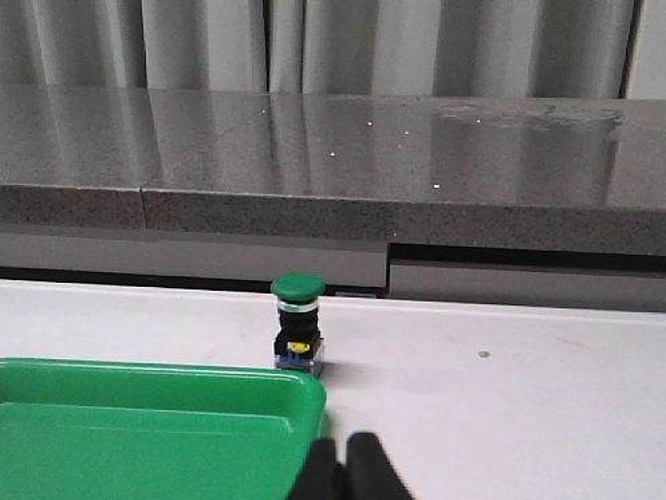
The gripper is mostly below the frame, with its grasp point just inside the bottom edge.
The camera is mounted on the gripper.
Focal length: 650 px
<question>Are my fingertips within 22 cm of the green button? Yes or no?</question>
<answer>no</answer>
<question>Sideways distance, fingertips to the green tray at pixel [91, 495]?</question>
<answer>14.3 cm to the left</answer>
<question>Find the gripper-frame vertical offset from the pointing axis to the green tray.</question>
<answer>16.0 cm down</answer>
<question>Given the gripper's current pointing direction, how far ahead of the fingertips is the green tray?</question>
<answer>21.7 cm</answer>
